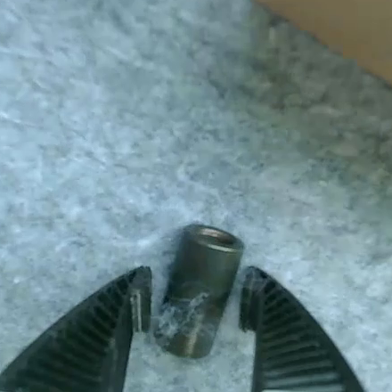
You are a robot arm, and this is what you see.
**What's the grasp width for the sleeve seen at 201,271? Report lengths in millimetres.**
~17mm.

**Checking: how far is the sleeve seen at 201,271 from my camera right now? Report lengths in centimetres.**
~10.8cm.

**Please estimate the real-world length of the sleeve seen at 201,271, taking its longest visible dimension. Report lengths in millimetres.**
~37mm.

